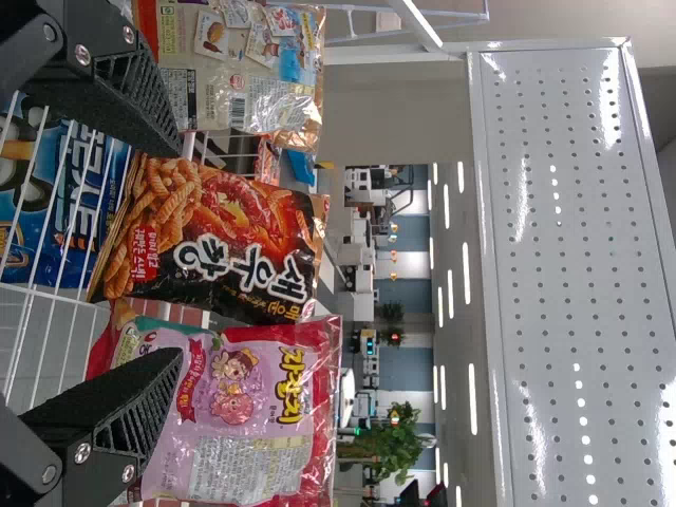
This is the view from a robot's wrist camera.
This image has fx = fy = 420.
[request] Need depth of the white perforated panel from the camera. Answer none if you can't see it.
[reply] Around 411 millimeters.
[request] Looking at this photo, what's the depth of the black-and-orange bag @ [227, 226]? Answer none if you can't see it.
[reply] Depth: 370 millimeters.
